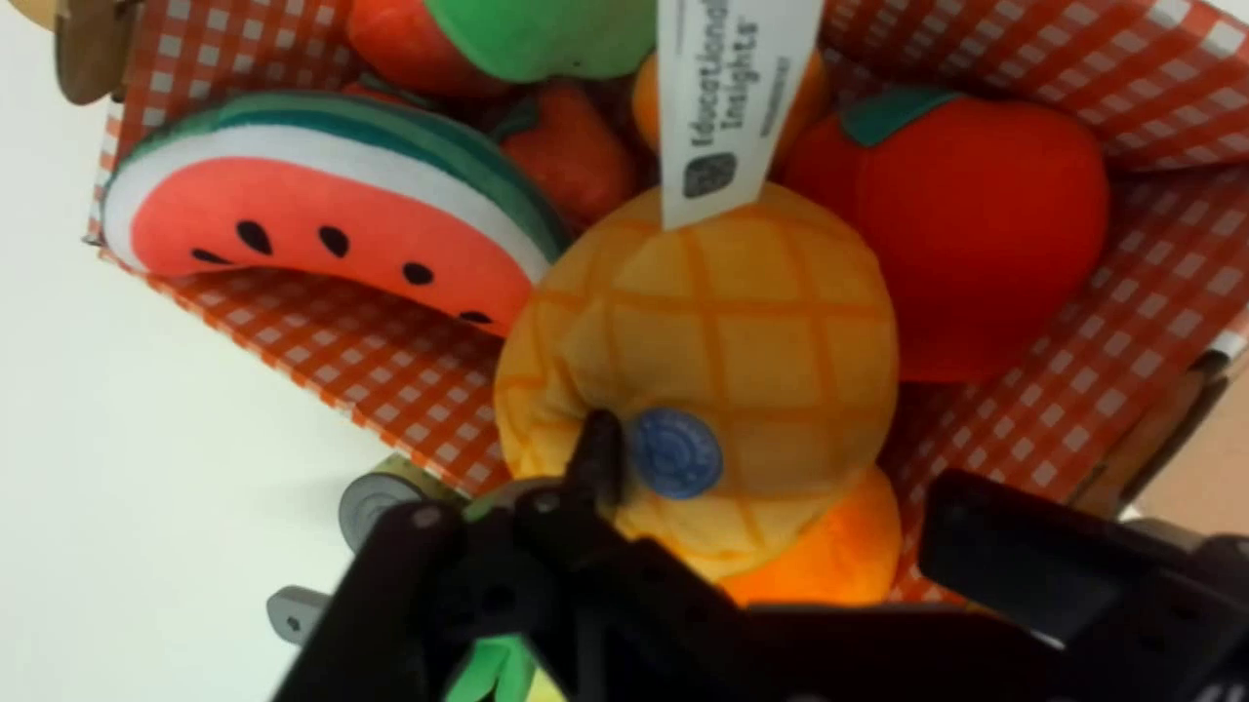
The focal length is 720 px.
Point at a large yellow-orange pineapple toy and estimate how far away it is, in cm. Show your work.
Location: (705, 328)
Opposite edges: (496, 395), (896, 374)
Size in pixels = sqrt((896 - 496)**2 + (395 - 374)**2) = 401 px
Physical size ~ 9.1 cm
Depth = focal length * physical size / size in pixels = 720 * 9.1 / 401 = 16.3 cm
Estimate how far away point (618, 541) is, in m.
0.103
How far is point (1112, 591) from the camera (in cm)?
9.1
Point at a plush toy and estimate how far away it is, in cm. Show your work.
Location: (327, 183)
Opposite edges: (326, 274), (357, 97)
Size in pixels = sqrt((357 - 326)**2 + (274 - 97)**2) = 180 px
Physical size ~ 4.7 cm
Depth = focal length * physical size / size in pixels = 720 * 4.7 / 180 = 18.8 cm
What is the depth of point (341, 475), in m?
0.343
